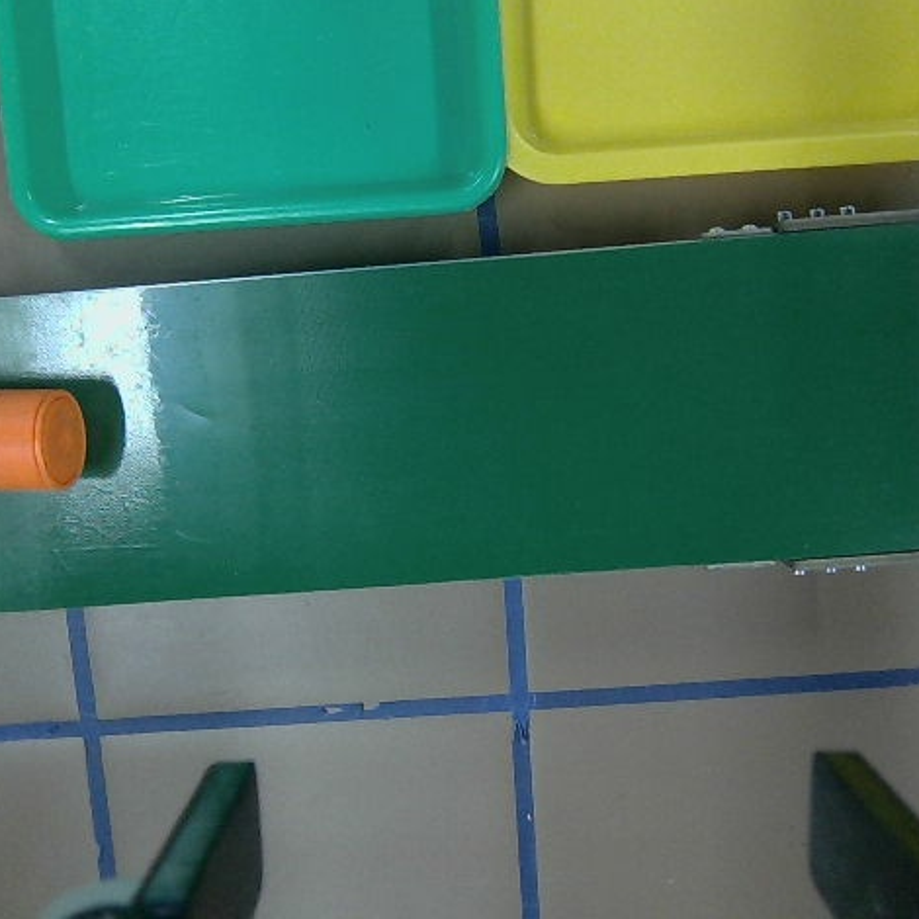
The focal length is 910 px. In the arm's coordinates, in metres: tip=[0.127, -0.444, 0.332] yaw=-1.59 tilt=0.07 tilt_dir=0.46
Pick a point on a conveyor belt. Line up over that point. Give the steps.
Conveyor belt: at (515, 431)
Spot straight below the gripper: (506, 542)
Gap right in the image ≈ 0.005 m
Gap up in the image ≈ 0.053 m
Image right, in the arm's axes = (cos(yaw), sin(yaw)) = (cos(-1.59), sin(-1.59)) = (-0.019, -1.000)
Image up, in the arm's axes = (-sin(yaw), cos(yaw)) = (1.000, -0.019)
Move = gap right × image right + gap up × image up = 0.005 × (-0.019, -1.000) + 0.053 × (1.000, -0.019) = (0.053, -0.006) m
Goal = tip + move = (0.127, -0.444) + (0.053, -0.006) = (0.180, -0.450) m
Length of the move = √(0.053² + (-0.006)²) = 0.053 m
Lined up already (within 0.02 m)? 0.053 ≥ 0.02, so no
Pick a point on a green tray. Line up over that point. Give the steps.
Green tray: at (243, 100)
Spot straight below the gripper: (506, 542)
Gap right in the image ≈ -0.130 m
Gap up in the image ≈ 0.225 m
Image right, in the arm's axes = (cos(yaw), sin(yaw)) = (cos(-1.59), sin(-1.59)) = (-0.019, -1.000)
Image up, in the arm's axes = (-sin(yaw), cos(yaw)) = (1.000, -0.019)
Move = gap right × image right + gap up × image up = -0.130 × (-0.019, -1.000) + 0.225 × (1.000, -0.019) = (0.227, 0.126) m
Goal = tip + move = (0.127, -0.444) + (0.227, 0.126) = (0.354, -0.318) m
Length of the move = √(0.227² + 0.126²) = 0.260 m
Lined up already (within 0.02 m)? 0.260 ≥ 0.02, so no
